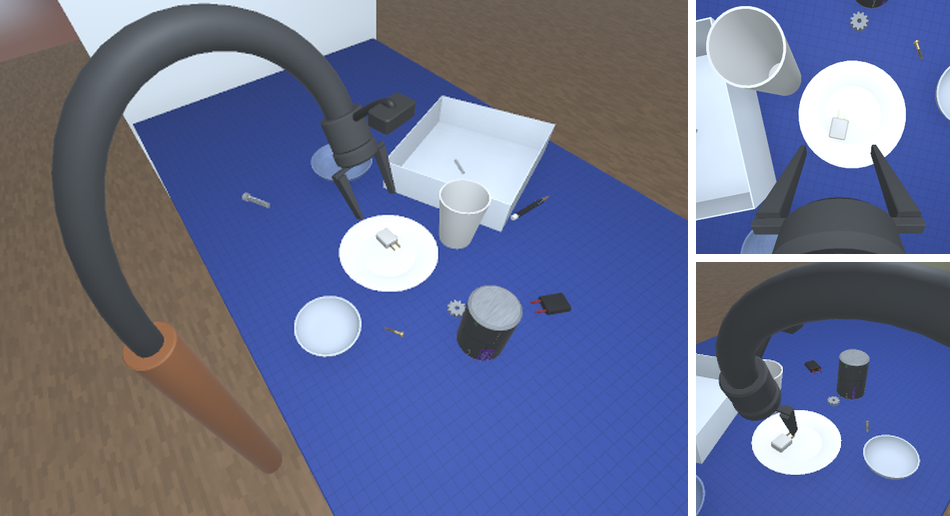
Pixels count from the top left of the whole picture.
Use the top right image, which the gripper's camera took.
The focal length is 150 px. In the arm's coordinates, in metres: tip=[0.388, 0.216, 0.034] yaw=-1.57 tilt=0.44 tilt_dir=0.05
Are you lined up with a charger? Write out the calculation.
Charger: pixel (839, 128)
Going straight down, the gripper lands at: (839, 142)
Gap right in the image ≈ -0.001 m
Gap up in the image ≈ 0.026 m
Image right, in the arm's axes = (cos(yaw), sin(yaw)) = (cos(-1.57), sin(-1.57)) = (0.001, -1.000)
Image up, in the arm's axes = (-sin(yaw), cos(yaw)) = (1.000, 0.001)
Move = gap right × image right + gap up × image up = -0.001 × (0.001, -1.000) + 0.026 × (1.000, 0.001) = (0.026, 0.001) m
Target = tip + move = (0.388, 0.216) + (0.026, 0.001) = (0.414, 0.217) m
Distance to move = √(0.026² + 0.001²) = 0.026 m
Lined up (within 0.02 m)? 0.026 ≥ 0.02, so no
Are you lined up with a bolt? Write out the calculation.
Bolt: pixel (918, 48)
Going straight down, the gripper lands at: (839, 142)
Gap right in the image ≈ 0.138 m
Gap up in the image ≈ 0.167 m
Image right, in the arm's axes = (cos(yaw), sin(yaw)) = (cos(-1.57), sin(-1.57)) = (0.001, -1.000)
Image up, in the arm's axes = (-sin(yaw), cos(yaw)) = (1.000, 0.001)
Move = gap right × image right + gap up × image up = 0.138 × (0.001, -1.000) + 0.167 × (1.000, 0.001) = (0.167, -0.138) m
Target = tip + move = (0.388, 0.216) + (0.167, -0.138) = (0.555, 0.078) m
Distance to move = √(0.167² + (-0.138)²) = 0.217 m
Lined up (within 0.02 m)? 0.217 ≥ 0.02, so no
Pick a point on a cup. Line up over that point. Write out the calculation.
Cup: pixel (752, 52)
Going straight down, the gripper lands at: (839, 142)
Gap right in the image ≈ -0.128 m
Gap up in the image ≈ 0.139 m
Image right, in the arm's axes = (cos(yaw), sin(yaw)) = (cos(-1.57), sin(-1.57)) = (0.001, -1.000)
Image up, in the arm's axes = (-sin(yaw), cos(yaw)) = (1.000, 0.001)
Move = gap right × image right + gap up × image up = -0.128 × (0.001, -1.000) + 0.139 × (1.000, 0.001) = (0.139, 0.128) m
Target = tip + move = (0.388, 0.216) + (0.139, 0.128) = (0.527, 0.344) m
Distance to move = √(0.139² + 0.128²) = 0.189 m
Lined up already (within 0.02 m)? 0.189 ≥ 0.02, so no
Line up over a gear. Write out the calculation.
Gear: pixel (861, 20)
Going straight down, the gripper lands at: (839, 142)
Gap right in the image ≈ 0.037 m
Gap up in the image ≈ 0.217 m
Image right, in the arm's axes = (cos(yaw), sin(yaw)) = (cos(-1.57), sin(-1.57)) = (0.001, -1.000)
Image up, in the arm's axes = (-sin(yaw), cos(yaw)) = (1.000, 0.001)
Move = gap right × image right + gap up × image up = 0.037 × (0.001, -1.000) + 0.217 × (1.000, 0.001) = (0.217, -0.037) m
Target = tip + move = (0.388, 0.216) + (0.217, -0.037) = (0.605, 0.179) m
Distance to move = √(0.217² + (-0.037)²) = 0.220 m
Lined up already (within 0.02 m)? 0.220 ≥ 0.02, so no
